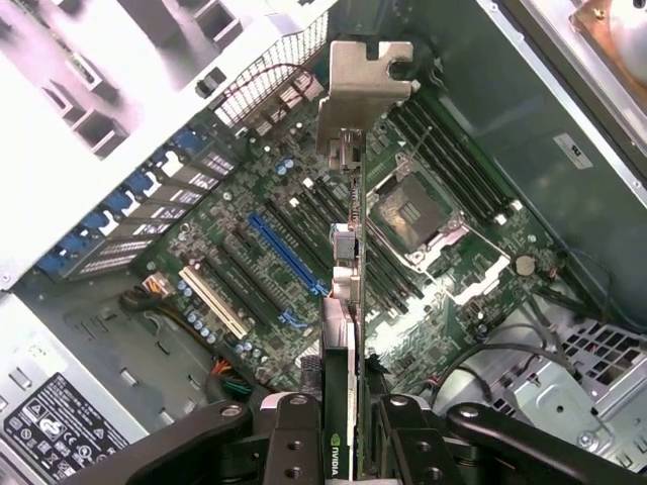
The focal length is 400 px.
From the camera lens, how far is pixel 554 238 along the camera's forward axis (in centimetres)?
38.8

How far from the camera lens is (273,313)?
388 mm

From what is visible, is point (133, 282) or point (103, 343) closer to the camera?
point (103, 343)

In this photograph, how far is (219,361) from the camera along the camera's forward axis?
36.7 centimetres

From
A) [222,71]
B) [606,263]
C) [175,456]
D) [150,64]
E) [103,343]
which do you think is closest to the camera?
[175,456]

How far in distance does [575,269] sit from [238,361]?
0.35 m

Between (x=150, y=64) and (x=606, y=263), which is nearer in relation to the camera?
(x=606, y=263)

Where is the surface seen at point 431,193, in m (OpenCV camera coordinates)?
(0.105, -0.052, 0.384)

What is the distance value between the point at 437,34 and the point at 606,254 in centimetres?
23.1

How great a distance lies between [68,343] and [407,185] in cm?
30.1

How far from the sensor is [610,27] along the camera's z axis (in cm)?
39.3

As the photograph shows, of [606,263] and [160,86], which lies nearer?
[606,263]

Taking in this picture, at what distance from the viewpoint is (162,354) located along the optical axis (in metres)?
0.33

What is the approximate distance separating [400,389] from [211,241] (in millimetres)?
236

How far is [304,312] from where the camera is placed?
0.39m

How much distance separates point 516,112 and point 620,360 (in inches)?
9.02

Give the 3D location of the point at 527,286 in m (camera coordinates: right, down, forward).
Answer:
(0.203, 0.039, 0.393)

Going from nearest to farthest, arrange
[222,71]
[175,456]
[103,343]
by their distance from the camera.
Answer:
[175,456] → [222,71] → [103,343]

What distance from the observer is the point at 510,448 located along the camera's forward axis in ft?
0.28

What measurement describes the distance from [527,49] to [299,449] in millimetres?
253

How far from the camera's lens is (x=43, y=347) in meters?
0.24

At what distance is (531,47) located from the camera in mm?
233

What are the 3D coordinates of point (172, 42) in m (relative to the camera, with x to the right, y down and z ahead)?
(-0.147, -0.200, 0.386)
